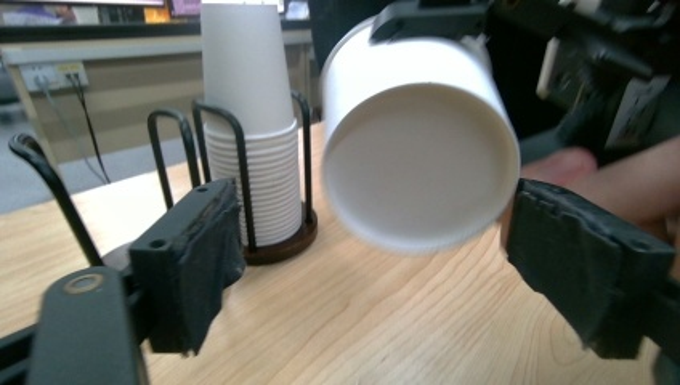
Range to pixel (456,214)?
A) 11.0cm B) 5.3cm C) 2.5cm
A
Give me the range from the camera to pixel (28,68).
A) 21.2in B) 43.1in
B
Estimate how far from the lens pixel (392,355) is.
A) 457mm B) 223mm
B
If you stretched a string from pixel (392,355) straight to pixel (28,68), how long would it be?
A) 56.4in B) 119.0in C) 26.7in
A
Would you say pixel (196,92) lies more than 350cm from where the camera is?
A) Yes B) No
B
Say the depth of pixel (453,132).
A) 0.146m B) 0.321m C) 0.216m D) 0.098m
D
